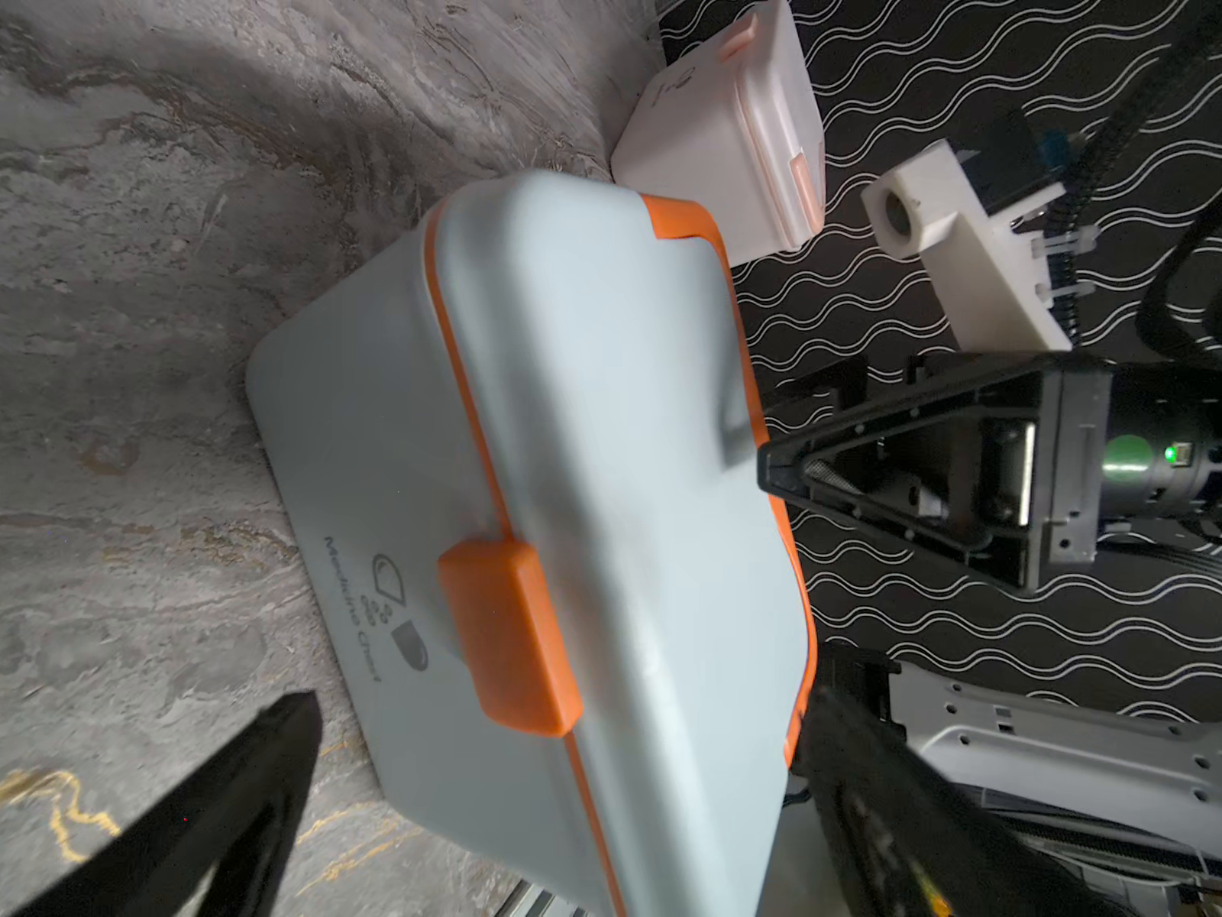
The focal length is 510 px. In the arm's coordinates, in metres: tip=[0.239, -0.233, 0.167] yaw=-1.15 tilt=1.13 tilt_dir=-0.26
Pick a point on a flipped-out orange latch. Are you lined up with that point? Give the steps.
Flipped-out orange latch: pixel (494, 584)
Spot straight below the gripper: (222, 669)
Error right in the picture ~ 0.015 m
Error up in the picture ~ 0.025 m
Picture right, in the arm's axes = (cos(yaw), sin(yaw)) = (cos(-1.15), sin(-1.15)) = (0.408, -0.913)
Picture up, in the arm's axes = (-sin(yaw), cos(yaw)) = (0.913, 0.408)
Move = error right * picture right + error up * picture up = 0.015 * (0.408, -0.913) + 0.025 * (0.913, 0.408) = (0.029, -0.003) m
Goal = tip + move = (0.239, -0.233) + (0.029, -0.003) = (0.268, -0.236) m
Distance to move = sqrt(0.029**2 + (-0.003)**2) = 0.029 m
Lined up (within 0.02 m)? 0.029 >= 0.02, so no
